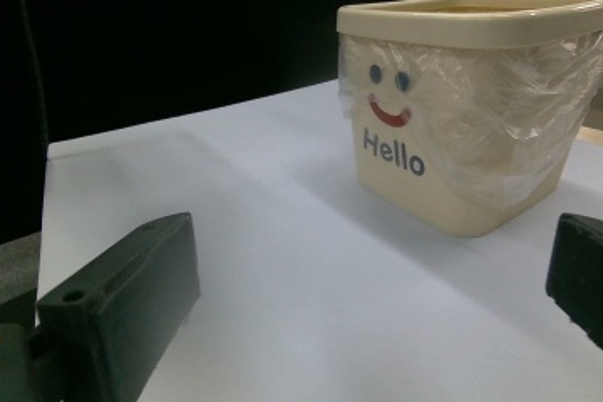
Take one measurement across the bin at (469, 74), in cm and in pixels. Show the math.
True size ~ 16.8 cm
Opposite edges: (349, 118), (583, 118)
Apparent size = 583 - 349 = 234 px
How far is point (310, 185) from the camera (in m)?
0.34
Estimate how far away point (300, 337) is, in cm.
19.7
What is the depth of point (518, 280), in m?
0.22
